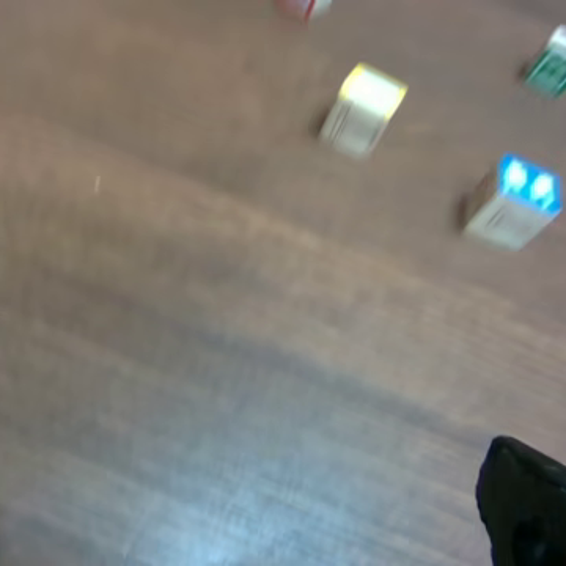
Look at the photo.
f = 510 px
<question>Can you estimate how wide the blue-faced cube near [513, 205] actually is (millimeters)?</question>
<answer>about 35 mm</answer>
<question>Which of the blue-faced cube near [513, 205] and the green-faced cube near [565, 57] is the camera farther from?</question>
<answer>the green-faced cube</answer>
